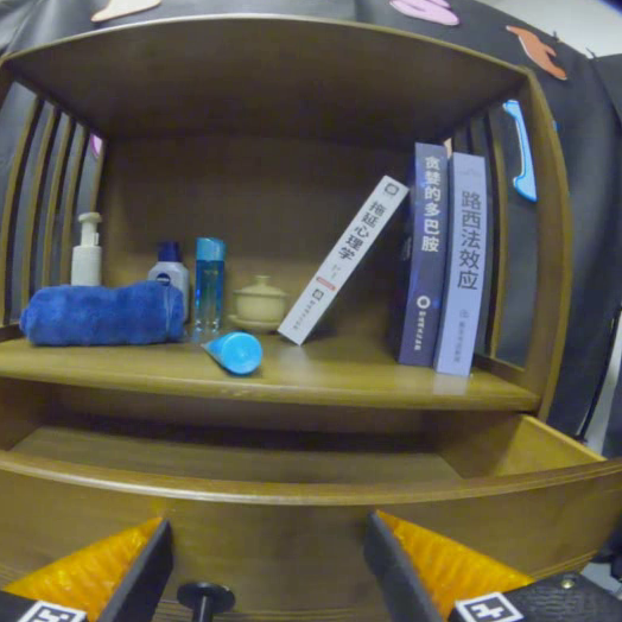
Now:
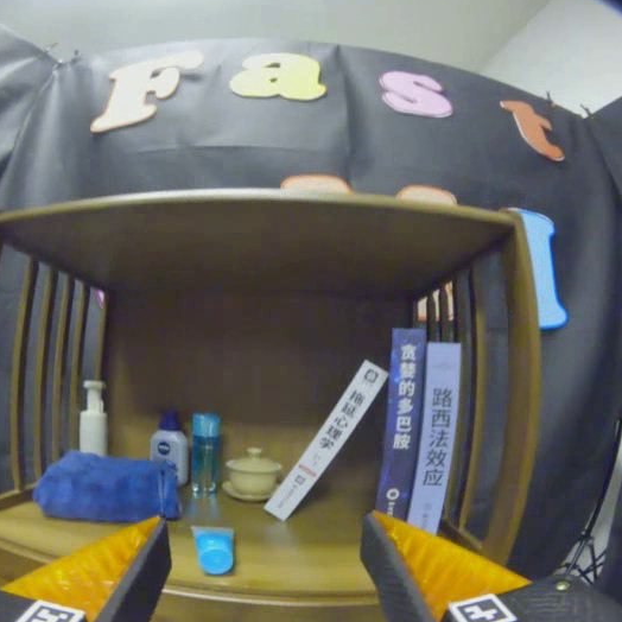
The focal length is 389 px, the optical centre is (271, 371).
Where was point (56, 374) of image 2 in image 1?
[50, 212]
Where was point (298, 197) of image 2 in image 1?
[318, 21]
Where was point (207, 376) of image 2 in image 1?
[209, 217]
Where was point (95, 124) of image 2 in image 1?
[96, 15]
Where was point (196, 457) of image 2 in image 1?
[198, 287]
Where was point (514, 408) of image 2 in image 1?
[549, 211]
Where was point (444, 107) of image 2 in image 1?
[451, 18]
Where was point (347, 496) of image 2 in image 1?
[358, 336]
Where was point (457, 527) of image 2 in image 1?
[489, 355]
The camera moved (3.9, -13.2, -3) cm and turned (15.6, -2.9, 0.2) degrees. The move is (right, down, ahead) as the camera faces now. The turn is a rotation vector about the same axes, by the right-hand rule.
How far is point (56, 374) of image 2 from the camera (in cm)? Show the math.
Same point in image 1: (50, 212)
Lens distortion: too large to triangulate
Depth ≈ 50.3 cm
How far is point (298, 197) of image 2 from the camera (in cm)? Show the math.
Same point in image 1: (318, 21)
Lens distortion: too large to triangulate
Depth ≈ 33.9 cm
